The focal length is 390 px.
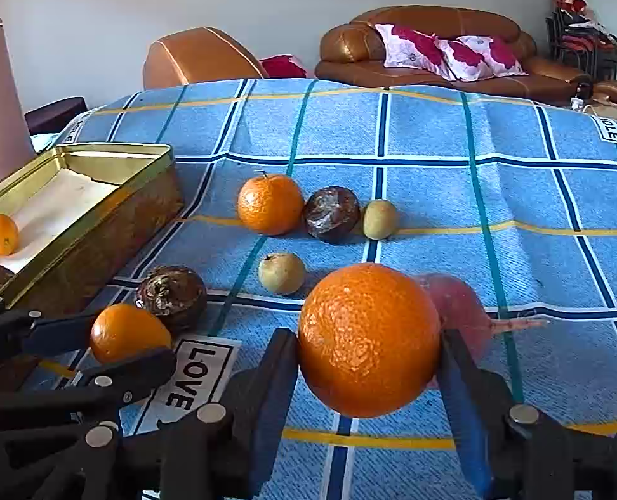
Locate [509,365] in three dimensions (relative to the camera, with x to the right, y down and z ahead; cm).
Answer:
(9.7, 5.8, 16.7)

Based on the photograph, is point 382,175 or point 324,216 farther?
point 382,175

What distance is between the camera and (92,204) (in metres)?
0.336

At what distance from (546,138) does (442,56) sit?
2.247 m

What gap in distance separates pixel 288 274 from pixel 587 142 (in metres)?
0.297

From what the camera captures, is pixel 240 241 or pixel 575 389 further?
pixel 240 241

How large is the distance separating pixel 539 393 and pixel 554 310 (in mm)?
61

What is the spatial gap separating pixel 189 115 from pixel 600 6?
4372mm

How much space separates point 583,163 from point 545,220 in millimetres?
88

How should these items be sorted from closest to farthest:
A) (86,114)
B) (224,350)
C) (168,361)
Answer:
(168,361) < (224,350) < (86,114)

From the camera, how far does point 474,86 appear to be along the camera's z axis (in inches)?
82.64

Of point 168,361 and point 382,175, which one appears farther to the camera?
point 382,175

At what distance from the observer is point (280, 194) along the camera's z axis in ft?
0.858

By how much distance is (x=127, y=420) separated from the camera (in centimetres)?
16.2

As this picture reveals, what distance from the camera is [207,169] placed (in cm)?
34.9

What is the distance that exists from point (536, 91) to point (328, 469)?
2.878 m

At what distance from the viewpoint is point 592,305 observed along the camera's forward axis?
18.8 centimetres

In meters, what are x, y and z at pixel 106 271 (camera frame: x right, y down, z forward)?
(-0.143, 0.016, 0.249)

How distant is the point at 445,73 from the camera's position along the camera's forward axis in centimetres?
213.1

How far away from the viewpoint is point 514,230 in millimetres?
240

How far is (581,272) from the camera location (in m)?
0.210

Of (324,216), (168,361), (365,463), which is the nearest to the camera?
(365,463)

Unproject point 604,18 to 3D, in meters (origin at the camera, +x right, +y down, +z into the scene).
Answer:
(2.901, -2.379, 2.554)
